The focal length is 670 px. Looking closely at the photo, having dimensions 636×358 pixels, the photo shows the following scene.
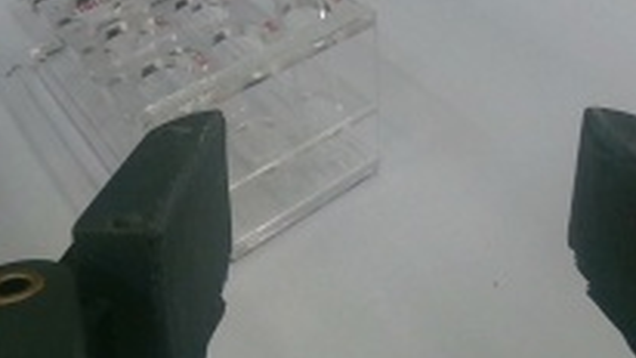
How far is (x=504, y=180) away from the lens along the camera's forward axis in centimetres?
24.6

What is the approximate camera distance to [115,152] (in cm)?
26.9

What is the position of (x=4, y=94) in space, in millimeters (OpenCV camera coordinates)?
(-136, -37, 299)

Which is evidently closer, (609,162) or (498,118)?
(609,162)

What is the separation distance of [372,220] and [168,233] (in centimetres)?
16.8

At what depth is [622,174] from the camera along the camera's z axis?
86 millimetres

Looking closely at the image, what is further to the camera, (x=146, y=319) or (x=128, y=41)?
(x=128, y=41)

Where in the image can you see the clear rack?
(177, 10)

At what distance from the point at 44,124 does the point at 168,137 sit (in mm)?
211

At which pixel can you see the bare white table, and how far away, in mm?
[566, 29], 303 mm

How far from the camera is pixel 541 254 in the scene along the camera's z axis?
0.735ft

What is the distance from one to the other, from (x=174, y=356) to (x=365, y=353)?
13.7 cm

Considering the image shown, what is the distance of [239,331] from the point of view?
0.21 m

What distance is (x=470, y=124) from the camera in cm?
26.7

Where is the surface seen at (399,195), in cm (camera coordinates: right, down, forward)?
(3.0, 0.6, 24.6)

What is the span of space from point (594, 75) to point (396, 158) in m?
0.10

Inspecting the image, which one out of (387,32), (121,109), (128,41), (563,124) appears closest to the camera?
(121,109)

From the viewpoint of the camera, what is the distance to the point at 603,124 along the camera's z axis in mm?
91

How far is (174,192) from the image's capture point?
0.262ft
